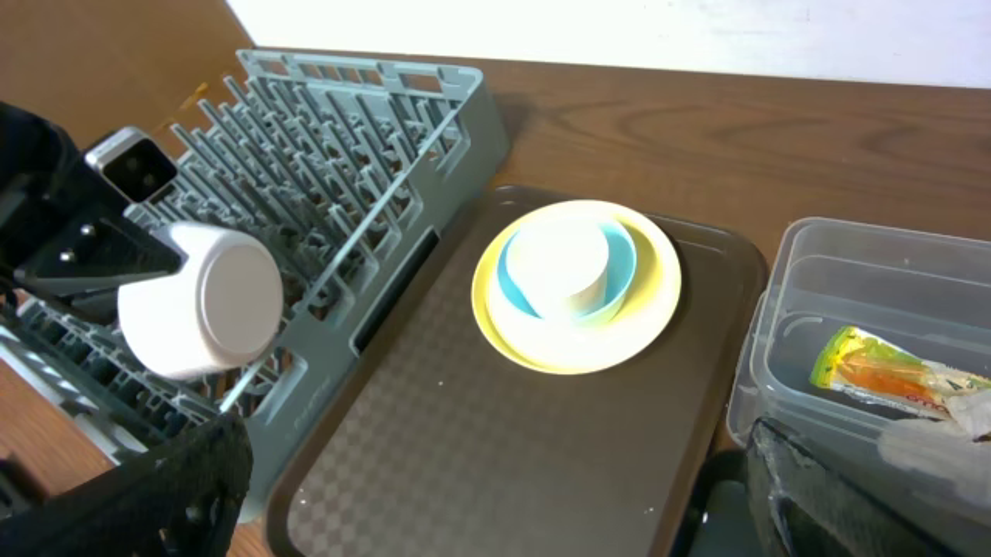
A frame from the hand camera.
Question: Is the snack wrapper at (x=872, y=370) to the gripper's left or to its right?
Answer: Right

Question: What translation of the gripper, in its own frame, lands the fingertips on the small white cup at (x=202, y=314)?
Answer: Left by 19 cm / down by 8 cm / forward by 21 cm

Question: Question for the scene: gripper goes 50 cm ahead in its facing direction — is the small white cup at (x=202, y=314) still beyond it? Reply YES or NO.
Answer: NO

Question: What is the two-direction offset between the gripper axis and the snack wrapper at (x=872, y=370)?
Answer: Right by 25 cm / down by 12 cm

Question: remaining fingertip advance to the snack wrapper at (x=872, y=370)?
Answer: Roughly 21 cm

